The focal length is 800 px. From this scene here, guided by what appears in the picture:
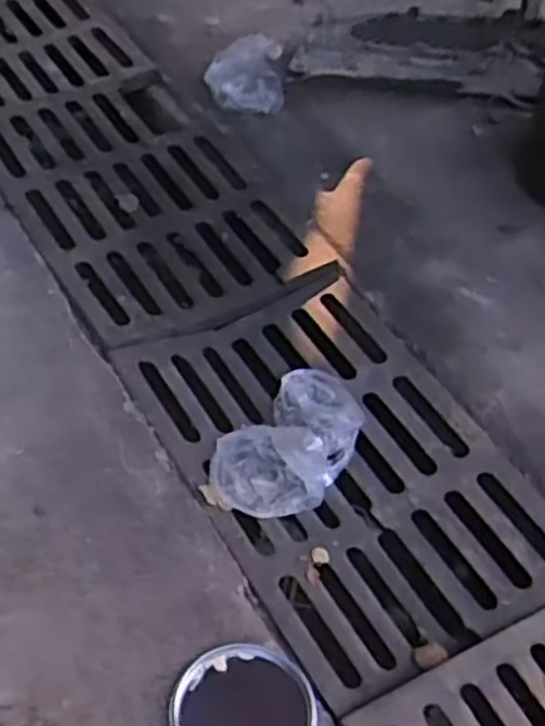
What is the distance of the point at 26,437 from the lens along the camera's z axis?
1043 mm

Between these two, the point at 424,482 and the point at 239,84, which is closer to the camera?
the point at 424,482

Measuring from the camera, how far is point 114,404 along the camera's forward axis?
1.089 m

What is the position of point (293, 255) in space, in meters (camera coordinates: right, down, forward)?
(0.032, -0.164, 1.332)

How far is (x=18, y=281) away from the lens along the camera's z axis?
4.099 feet

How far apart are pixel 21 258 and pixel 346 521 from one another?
65.9 centimetres

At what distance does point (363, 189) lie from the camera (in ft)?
4.591

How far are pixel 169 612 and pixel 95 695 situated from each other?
0.407ft

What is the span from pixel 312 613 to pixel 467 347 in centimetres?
50.4

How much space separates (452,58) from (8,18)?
0.914 metres

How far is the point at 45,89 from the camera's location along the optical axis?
1.619 metres

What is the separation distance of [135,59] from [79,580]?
3.787 ft

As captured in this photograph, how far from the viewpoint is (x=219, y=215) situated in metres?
1.401

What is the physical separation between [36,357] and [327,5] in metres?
1.101

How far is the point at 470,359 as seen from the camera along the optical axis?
123.2 cm

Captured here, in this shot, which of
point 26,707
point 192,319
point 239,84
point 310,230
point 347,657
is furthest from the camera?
point 239,84

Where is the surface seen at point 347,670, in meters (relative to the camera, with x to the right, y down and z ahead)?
(0.087, 0.355, 0.889)

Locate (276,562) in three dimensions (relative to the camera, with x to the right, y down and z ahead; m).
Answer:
(0.004, 0.248, 0.969)

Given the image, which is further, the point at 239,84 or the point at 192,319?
the point at 239,84

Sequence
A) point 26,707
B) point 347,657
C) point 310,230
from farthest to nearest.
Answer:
point 310,230 > point 347,657 > point 26,707

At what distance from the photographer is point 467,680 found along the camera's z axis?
0.877 metres

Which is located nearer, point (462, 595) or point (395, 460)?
point (462, 595)

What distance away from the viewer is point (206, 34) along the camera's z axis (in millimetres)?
1732
